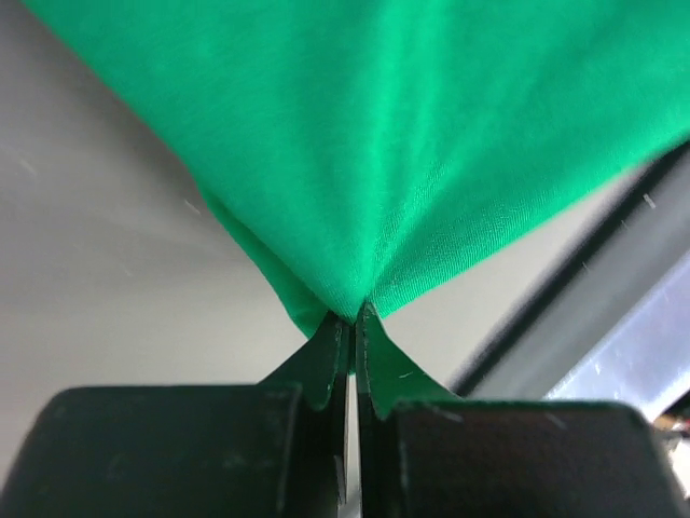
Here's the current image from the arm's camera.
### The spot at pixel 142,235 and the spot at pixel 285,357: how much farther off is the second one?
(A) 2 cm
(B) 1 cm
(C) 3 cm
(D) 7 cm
D

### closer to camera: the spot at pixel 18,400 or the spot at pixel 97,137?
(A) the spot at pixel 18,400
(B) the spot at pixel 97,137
B

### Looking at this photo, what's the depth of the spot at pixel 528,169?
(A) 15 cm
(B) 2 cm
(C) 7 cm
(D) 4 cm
A

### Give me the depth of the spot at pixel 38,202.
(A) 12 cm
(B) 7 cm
A

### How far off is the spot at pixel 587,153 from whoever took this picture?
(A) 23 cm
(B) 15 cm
B

